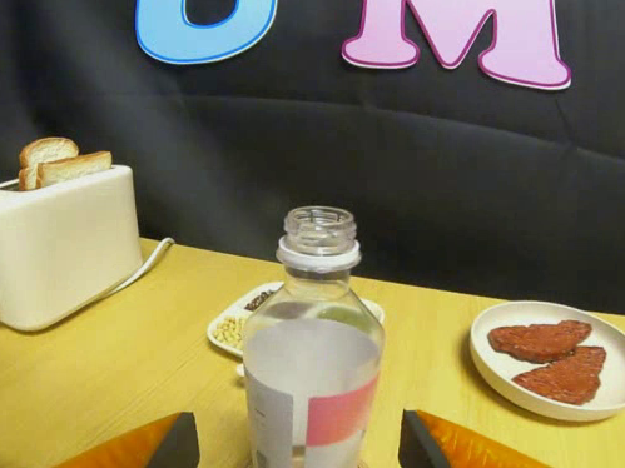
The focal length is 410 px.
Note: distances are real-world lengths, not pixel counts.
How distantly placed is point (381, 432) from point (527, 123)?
51.3 cm

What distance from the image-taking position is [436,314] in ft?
1.452

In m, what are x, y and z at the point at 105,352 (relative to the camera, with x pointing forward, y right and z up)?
(0.363, -0.210, -0.135)

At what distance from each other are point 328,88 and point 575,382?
1.767 ft

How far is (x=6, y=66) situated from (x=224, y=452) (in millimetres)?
1063

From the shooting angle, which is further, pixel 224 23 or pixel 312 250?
pixel 224 23

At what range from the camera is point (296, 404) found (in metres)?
0.143

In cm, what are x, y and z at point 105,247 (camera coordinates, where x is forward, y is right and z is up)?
(46.3, -25.5, -1.6)

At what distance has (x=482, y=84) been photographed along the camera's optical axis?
52.4cm

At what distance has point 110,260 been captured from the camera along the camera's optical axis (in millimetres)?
475

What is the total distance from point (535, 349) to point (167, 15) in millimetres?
786

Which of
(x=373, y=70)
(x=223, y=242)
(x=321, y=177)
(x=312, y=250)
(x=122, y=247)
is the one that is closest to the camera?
(x=312, y=250)

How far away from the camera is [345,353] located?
0.141 m

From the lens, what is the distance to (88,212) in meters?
0.427

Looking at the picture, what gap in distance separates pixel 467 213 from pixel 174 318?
442 millimetres

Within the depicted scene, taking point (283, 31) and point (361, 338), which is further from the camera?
point (283, 31)

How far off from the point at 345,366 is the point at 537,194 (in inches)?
21.27

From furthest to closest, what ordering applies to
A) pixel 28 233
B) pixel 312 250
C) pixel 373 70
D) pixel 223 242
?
pixel 223 242 → pixel 373 70 → pixel 28 233 → pixel 312 250

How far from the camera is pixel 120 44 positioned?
63.7 centimetres

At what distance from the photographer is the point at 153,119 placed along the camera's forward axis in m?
0.666

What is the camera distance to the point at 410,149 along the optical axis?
1.904 feet

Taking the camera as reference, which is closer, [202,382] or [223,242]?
[202,382]

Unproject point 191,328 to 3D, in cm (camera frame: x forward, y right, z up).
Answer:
(41.4, -13.0, -11.5)
